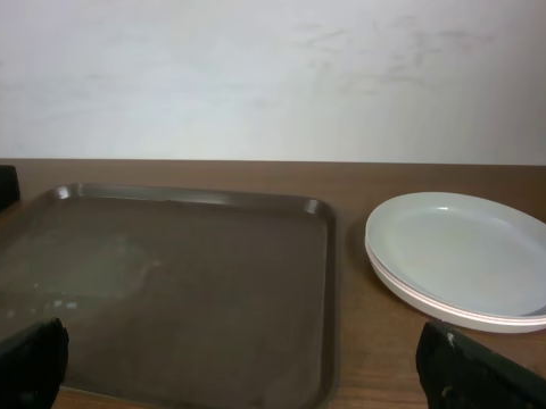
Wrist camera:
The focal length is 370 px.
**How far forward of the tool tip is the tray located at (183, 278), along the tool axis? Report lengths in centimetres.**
approximately 23.3 cm

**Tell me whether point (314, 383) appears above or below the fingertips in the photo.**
below

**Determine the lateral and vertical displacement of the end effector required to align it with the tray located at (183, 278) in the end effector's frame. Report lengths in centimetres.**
5.8 cm left; 15.2 cm down

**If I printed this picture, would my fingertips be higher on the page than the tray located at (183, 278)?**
no

